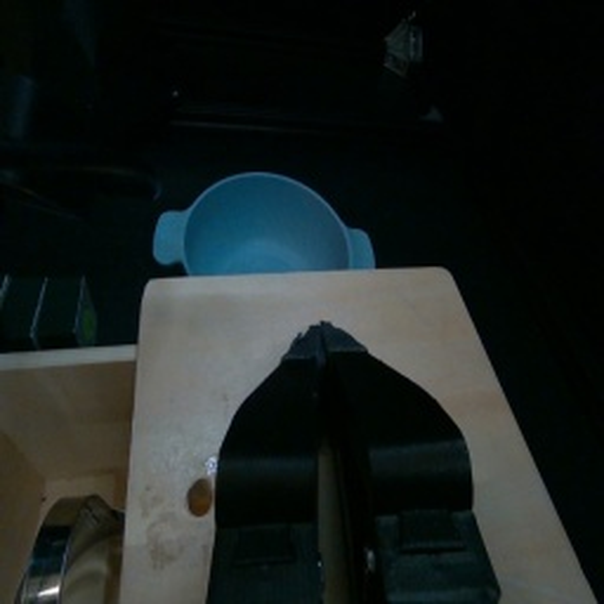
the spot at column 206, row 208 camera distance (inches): 11.8
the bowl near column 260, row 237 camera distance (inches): 13.5
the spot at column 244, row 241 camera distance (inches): 13.3
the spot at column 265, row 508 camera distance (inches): 2.8
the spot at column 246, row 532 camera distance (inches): 2.8
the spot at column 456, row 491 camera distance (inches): 2.8
